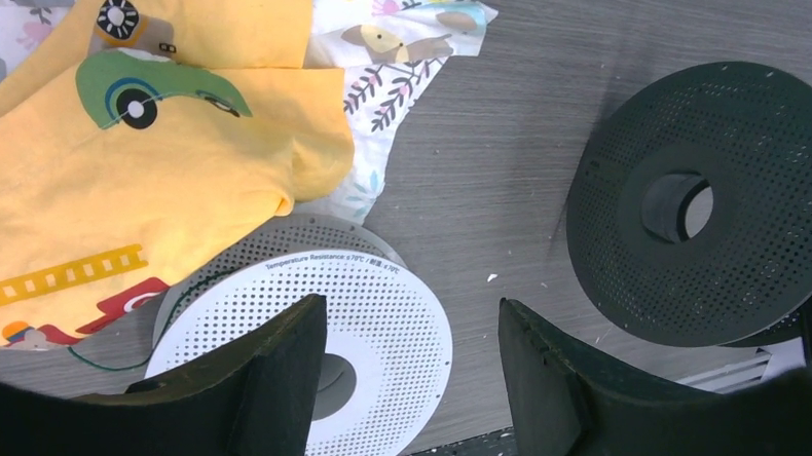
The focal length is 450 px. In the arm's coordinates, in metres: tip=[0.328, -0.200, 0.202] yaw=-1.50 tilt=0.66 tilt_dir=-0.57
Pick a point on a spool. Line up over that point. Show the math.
Spool: at (386, 365)
Going straight down, the gripper lands at: (307, 197)
Gap right in the picture: about 0.037 m
Gap up in the picture: about -0.114 m
Picture right, in the arm's axes = (cos(yaw), sin(yaw)) = (cos(-1.50), sin(-1.50)) = (0.071, -0.997)
Picture up, in the arm's axes = (-sin(yaw), cos(yaw)) = (0.997, 0.071)
Move = gap right * picture right + gap up * picture up = 0.037 * (0.071, -0.997) + (-0.114) * (0.997, 0.071) = (-0.111, -0.045) m
New position = tip + move = (0.328, -0.200) + (-0.111, -0.045) = (0.217, -0.245) m
Distance to move = sqrt((-0.111)^2 + (-0.045)^2) = 0.120 m
Lined up to begin with (within 0.02 m)? 0.120 >= 0.02, so no
